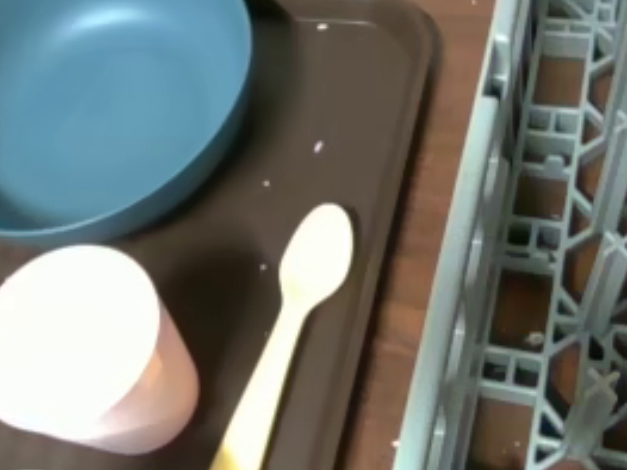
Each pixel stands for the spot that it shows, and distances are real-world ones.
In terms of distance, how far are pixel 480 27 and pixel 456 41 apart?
0.055 ft

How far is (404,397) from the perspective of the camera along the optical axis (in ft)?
1.13

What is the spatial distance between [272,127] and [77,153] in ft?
0.38

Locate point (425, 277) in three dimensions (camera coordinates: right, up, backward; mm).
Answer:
(54, -21, -371)

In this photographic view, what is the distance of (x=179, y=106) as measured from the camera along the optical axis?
44.9cm

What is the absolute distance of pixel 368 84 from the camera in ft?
1.44

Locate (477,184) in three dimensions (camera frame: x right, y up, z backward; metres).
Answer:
(0.060, 0.018, -0.281)

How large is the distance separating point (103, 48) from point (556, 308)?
312mm

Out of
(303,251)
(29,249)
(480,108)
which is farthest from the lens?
(29,249)

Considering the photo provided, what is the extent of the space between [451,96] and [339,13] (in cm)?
9.3

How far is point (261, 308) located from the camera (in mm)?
382

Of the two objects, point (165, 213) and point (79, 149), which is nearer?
point (165, 213)

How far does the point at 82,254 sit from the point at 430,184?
6.96 inches

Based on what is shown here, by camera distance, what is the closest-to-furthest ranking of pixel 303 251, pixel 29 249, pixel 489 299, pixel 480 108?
pixel 480 108
pixel 489 299
pixel 303 251
pixel 29 249

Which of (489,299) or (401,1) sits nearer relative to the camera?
(489,299)

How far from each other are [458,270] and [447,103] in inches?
6.95

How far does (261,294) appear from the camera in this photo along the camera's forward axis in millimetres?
386

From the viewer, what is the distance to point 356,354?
354mm

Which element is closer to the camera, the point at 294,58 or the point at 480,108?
the point at 480,108

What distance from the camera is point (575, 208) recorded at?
368mm

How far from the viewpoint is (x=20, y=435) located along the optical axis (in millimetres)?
374

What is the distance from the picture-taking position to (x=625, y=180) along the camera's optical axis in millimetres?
326

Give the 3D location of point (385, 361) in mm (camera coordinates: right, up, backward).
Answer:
(33, -58, -355)
